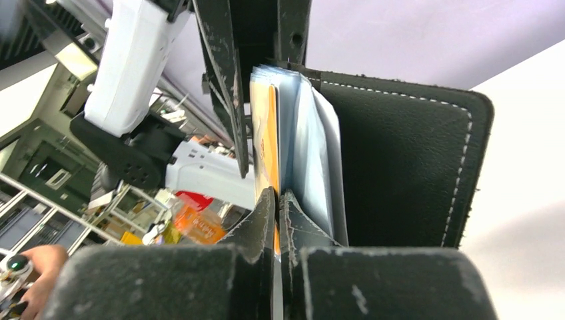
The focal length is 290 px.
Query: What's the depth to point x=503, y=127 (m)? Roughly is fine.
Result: The camera is separated from point x=503, y=127 by 0.4 metres.
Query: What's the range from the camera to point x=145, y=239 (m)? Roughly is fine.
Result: Measured from the camera, point x=145, y=239 is 3.3 metres away.
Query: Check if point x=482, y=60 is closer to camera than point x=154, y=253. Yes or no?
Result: No
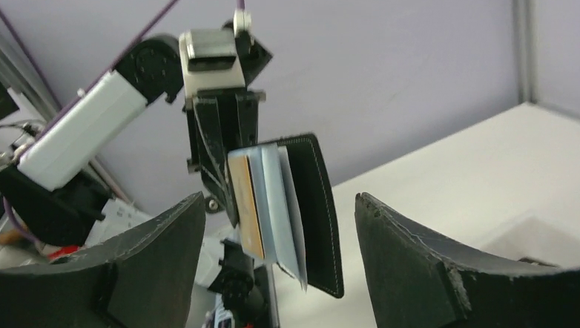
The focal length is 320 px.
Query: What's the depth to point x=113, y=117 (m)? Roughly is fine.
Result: The camera is separated from point x=113, y=117 by 0.4 metres.
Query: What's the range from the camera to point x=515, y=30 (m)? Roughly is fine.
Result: Measured from the camera, point x=515, y=30 is 0.7 metres away.
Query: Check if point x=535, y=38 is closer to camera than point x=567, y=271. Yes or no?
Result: No
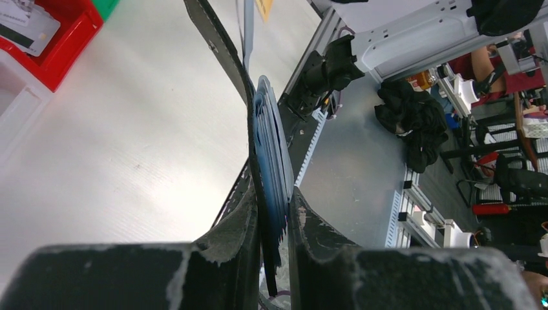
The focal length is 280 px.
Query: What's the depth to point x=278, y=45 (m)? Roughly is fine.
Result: The camera is separated from point x=278, y=45 by 0.6 metres.
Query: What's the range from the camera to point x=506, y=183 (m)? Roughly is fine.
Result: Measured from the camera, point x=506, y=183 is 3.5 metres away.
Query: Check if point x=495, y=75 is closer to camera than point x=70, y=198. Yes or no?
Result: No
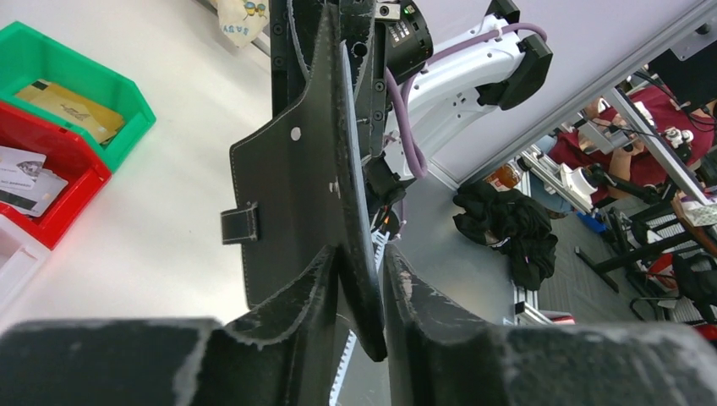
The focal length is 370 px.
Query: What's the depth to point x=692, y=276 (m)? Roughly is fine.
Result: The camera is separated from point x=692, y=276 by 3.3 metres.
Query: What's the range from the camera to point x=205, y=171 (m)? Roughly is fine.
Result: Measured from the camera, point x=205, y=171 is 0.6 metres away.
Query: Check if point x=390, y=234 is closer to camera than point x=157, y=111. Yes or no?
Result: No
